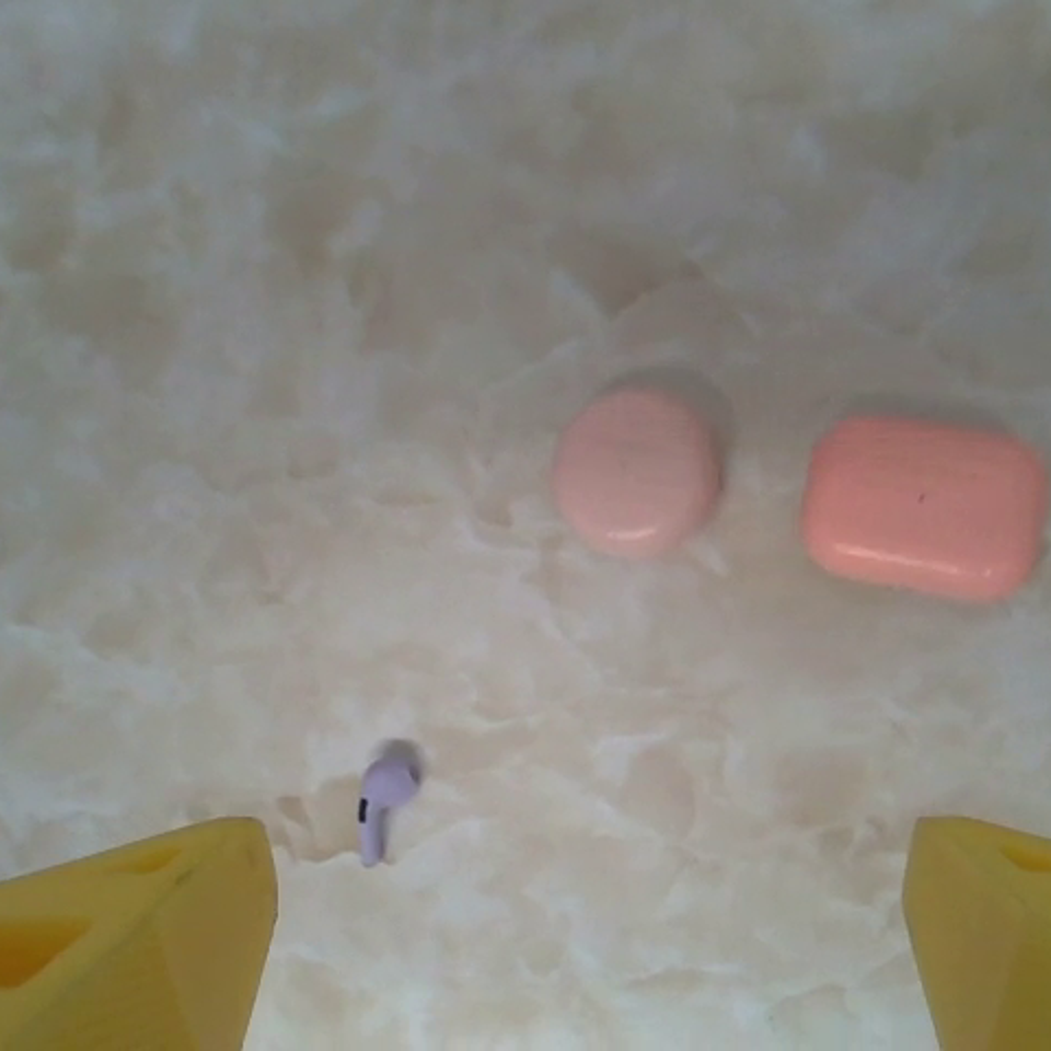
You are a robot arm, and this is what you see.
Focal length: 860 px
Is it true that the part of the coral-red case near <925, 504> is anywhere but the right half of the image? no
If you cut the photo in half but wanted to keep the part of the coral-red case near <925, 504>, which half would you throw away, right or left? left
